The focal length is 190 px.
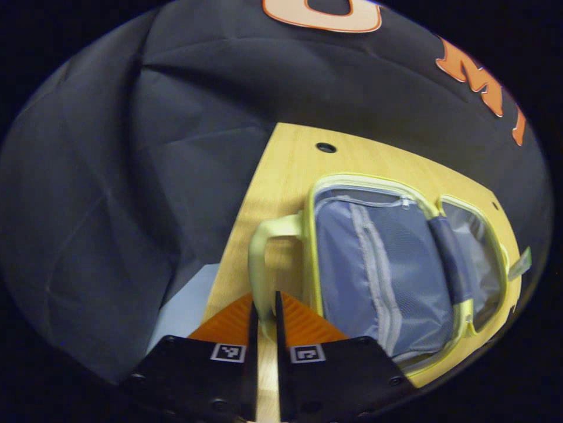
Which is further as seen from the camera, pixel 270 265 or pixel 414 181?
pixel 414 181

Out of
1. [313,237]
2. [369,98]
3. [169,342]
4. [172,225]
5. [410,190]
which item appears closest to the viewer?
[169,342]

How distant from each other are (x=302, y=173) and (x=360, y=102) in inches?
13.22

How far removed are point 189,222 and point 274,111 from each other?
0.54m

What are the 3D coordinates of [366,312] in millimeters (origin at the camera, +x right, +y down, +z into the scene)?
(88, 114, 149)

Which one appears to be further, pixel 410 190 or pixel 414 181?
pixel 414 181

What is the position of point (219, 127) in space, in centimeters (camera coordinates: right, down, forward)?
(-17.8, -28.3, 47.8)

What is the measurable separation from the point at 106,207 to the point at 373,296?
651mm

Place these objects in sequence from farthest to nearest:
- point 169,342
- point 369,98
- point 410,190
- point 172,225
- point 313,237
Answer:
point 172,225 → point 369,98 → point 410,190 → point 313,237 → point 169,342

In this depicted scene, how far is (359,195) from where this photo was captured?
0.27 m

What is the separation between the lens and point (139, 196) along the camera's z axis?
0.50m

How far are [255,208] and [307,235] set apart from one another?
0.394ft

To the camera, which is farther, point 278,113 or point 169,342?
point 278,113

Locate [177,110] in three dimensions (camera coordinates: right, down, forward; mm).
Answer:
(-282, -324, 395)

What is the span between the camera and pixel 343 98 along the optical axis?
42.4 cm

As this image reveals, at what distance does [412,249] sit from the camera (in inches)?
8.42

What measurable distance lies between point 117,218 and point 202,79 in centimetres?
54.0

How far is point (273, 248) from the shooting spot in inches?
8.68

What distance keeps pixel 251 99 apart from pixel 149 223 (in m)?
0.60

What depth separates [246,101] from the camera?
0.45 meters

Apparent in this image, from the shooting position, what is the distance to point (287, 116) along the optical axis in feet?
1.67

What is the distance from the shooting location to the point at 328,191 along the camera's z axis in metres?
0.26

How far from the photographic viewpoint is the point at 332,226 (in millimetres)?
233
